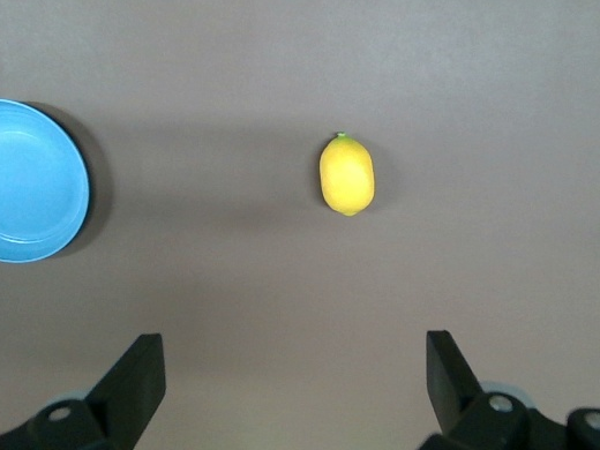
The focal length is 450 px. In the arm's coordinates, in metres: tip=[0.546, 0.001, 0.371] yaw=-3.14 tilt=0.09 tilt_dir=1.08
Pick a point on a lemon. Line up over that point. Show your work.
Lemon: at (347, 172)
Where the gripper would land: (325, 172)
Gap right in the picture ~ 0.024 m
Gap up in the picture ~ 0.002 m
Picture right, in the arm's axes = (cos(yaw), sin(yaw)) = (cos(-3.14), sin(-3.14)) = (-1.000, -0.002)
Picture up, in the arm's axes = (-sin(yaw), cos(yaw)) = (0.002, -1.000)
Move = gap right * picture right + gap up * picture up = 0.024 * (-1.000, -0.002) + 0.002 * (0.002, -1.000) = (-0.024, -0.002) m
New position = tip + move = (0.546, 0.001) + (-0.024, -0.002) = (0.522, -0.001) m
Length of the move = sqrt((-0.024)**2 + (-0.002)**2) = 0.024 m
Already lined up (within 0.02 m)? 0.024 >= 0.02, so no
